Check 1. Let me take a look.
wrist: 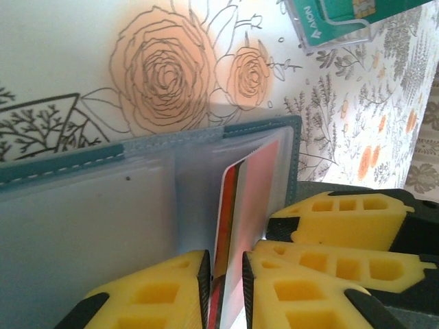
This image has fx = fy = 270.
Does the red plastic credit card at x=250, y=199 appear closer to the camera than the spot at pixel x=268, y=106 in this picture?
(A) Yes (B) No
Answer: (A)
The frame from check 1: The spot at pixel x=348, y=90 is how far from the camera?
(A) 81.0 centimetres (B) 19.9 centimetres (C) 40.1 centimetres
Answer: (B)
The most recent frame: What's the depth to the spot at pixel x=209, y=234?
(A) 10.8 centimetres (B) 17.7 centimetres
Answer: (A)
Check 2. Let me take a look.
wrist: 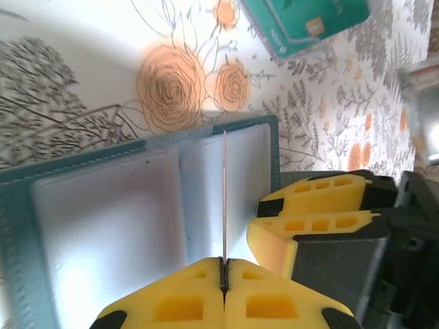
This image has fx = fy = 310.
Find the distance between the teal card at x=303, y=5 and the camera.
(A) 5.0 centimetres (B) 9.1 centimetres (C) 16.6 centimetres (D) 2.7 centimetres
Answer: (C)
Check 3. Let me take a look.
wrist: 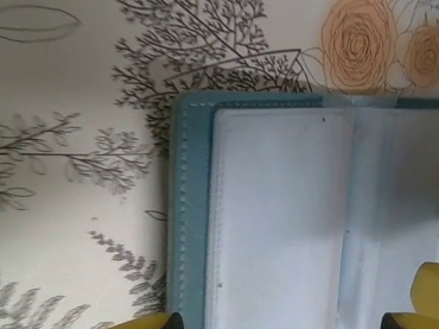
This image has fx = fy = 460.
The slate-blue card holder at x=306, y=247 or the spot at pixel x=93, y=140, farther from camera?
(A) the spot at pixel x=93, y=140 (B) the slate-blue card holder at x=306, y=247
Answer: (B)
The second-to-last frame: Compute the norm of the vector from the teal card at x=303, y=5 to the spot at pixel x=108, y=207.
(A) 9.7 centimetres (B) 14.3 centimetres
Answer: (B)
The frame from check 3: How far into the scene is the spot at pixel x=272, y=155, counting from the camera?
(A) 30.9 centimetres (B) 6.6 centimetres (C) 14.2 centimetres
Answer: (C)
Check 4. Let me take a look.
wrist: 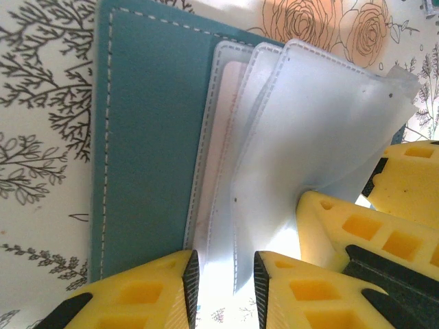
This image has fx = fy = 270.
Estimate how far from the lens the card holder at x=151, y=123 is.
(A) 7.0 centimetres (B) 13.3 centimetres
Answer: (A)
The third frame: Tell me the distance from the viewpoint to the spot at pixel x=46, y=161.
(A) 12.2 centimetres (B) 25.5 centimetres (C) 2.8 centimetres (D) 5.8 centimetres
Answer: (A)
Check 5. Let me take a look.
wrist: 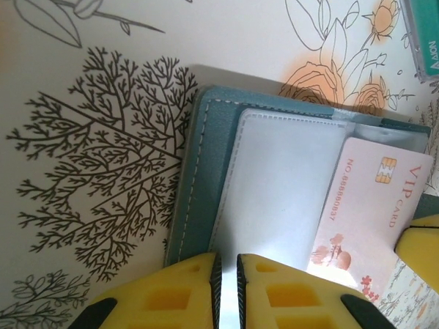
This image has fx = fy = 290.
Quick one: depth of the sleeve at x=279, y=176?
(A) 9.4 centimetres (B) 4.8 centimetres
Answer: (A)
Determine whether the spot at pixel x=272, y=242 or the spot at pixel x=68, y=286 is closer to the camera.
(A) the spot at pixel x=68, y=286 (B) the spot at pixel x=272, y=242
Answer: (A)
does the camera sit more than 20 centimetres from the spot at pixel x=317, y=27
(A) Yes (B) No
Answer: (B)
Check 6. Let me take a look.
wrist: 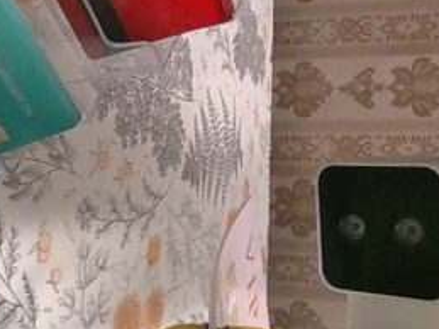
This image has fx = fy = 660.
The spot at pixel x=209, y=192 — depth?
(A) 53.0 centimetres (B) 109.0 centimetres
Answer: (A)
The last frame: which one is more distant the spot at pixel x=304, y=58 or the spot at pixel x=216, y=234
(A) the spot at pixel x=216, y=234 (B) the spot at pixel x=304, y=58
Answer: (B)
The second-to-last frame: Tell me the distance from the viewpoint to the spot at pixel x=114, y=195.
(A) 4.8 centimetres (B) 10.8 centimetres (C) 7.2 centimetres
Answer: (C)
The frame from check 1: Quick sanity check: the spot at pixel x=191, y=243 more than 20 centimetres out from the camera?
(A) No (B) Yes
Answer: (A)
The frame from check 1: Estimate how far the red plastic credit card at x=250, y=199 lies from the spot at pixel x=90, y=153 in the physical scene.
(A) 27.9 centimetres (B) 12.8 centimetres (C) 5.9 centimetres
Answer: (C)
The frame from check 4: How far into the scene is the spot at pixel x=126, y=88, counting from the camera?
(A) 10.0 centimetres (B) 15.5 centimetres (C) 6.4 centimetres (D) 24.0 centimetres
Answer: (C)
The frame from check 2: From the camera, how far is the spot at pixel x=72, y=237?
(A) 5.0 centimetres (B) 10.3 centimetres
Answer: (B)
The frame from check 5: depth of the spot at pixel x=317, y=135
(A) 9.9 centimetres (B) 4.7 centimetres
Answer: (A)
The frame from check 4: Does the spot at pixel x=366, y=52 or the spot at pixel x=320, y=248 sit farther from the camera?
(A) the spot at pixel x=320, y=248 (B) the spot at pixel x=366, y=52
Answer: (B)
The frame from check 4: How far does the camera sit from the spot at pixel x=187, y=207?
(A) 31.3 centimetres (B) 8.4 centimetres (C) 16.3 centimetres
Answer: (B)
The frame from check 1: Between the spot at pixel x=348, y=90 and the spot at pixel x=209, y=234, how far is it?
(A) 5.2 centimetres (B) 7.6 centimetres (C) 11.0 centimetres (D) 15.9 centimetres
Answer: (D)
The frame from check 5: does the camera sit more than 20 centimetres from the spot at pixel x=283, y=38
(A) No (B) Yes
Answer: (A)
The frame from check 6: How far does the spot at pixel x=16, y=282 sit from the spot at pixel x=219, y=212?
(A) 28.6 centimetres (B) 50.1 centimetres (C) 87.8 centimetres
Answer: (A)
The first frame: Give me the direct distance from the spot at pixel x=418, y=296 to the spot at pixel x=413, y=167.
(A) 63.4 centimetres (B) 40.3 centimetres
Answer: (A)
